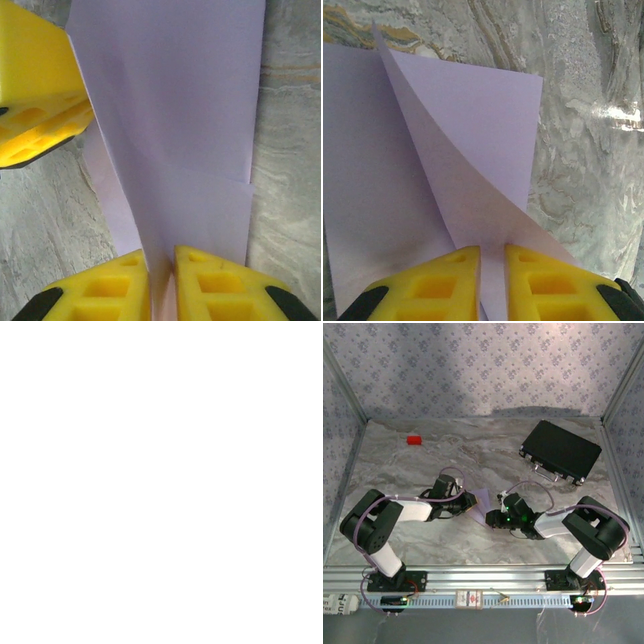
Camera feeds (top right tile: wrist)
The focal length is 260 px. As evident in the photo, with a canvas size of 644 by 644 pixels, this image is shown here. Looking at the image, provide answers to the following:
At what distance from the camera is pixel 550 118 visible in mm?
156

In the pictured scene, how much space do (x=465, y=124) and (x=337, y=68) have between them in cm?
4.8

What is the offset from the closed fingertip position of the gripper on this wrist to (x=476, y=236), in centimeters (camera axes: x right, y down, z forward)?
(-0.6, -0.7, 0.6)

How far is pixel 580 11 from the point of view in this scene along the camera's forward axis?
16.2 centimetres

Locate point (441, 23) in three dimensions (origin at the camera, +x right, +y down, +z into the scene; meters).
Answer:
(-0.014, -0.046, 0.087)

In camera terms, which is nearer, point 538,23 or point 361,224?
point 361,224

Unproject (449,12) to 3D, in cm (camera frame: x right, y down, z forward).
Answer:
(-1.2, -5.0, 8.9)

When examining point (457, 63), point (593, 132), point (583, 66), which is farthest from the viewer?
point (593, 132)

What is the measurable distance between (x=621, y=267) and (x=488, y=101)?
447 mm

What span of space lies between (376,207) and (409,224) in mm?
15

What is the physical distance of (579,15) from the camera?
0.162 meters

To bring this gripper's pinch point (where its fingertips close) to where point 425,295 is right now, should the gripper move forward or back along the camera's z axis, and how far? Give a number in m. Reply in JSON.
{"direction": "back", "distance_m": 0.022}

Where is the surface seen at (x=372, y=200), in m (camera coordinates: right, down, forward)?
(-0.034, 0.012, 0.080)

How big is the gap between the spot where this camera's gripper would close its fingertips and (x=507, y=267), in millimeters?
20

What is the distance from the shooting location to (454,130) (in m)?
0.099

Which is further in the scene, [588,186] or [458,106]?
[588,186]

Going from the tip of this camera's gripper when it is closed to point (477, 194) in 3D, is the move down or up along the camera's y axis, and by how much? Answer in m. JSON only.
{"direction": "up", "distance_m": 0.023}

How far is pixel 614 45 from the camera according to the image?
0.219m

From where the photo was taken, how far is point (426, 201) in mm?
95

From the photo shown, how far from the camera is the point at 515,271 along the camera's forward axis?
0.070 meters

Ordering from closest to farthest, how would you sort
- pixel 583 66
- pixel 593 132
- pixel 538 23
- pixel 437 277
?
pixel 437 277, pixel 538 23, pixel 583 66, pixel 593 132

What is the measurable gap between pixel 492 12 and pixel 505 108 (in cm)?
4.0

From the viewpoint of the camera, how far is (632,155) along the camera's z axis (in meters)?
0.347

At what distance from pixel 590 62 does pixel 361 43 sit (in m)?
0.164

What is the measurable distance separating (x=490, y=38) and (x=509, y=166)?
59 millimetres

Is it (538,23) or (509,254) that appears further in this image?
(538,23)

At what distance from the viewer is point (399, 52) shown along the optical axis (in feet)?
0.256
